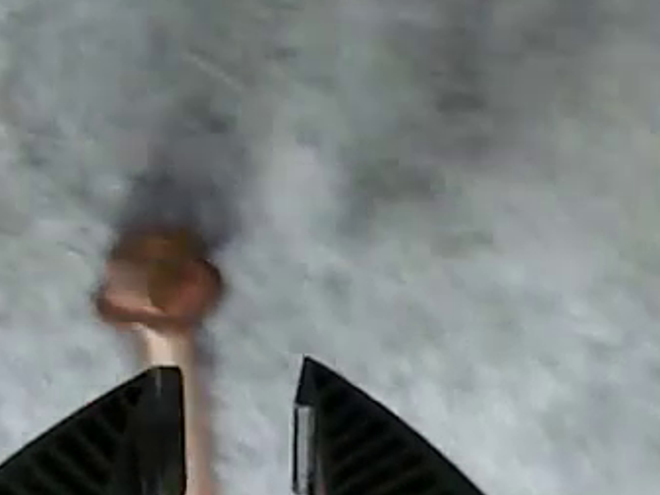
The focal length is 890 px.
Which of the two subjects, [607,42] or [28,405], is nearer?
[607,42]

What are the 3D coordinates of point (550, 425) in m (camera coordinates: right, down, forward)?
(0.037, 0.030, 0.159)

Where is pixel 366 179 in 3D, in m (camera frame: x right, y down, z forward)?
(0.006, -0.011, 0.143)

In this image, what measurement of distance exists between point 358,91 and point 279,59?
1.3 cm

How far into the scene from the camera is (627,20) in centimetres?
13.3

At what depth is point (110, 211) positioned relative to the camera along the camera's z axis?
146 mm

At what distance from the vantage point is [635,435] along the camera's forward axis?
0.523 feet

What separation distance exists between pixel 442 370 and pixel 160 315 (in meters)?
0.049

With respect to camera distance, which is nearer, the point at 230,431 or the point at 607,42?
the point at 607,42

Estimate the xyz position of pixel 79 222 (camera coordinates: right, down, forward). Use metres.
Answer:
(-0.042, -0.004, 0.147)

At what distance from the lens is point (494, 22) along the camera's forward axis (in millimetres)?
133

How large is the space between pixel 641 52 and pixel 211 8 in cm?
6.2

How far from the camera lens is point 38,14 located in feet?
0.439

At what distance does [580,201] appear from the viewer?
0.143 m

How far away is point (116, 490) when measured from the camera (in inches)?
4.22

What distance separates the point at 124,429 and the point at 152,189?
0.043 meters

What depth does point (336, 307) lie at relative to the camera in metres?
0.152

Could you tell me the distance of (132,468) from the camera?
11.6 cm

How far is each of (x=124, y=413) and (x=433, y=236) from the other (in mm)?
57

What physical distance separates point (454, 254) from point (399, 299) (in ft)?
0.039
